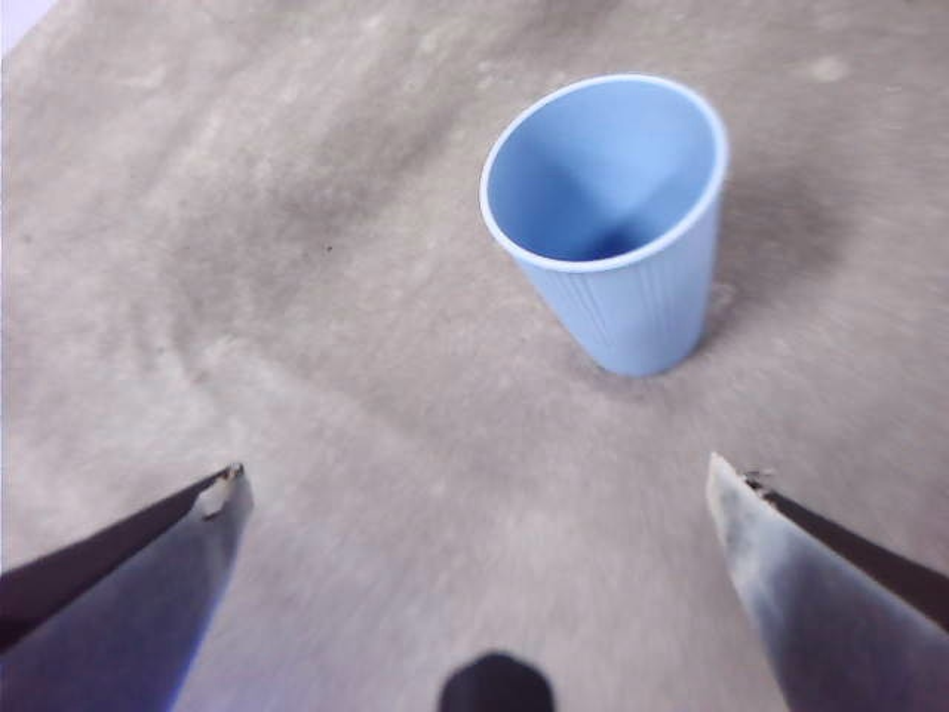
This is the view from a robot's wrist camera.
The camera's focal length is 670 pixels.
[request] What's the actual width across the cup seen at (601, 181)?
[reply] 8.0 centimeters wide.
[request] Let me know the depth of the cup seen at (601, 181).
[reply] That's 27.8 centimeters.
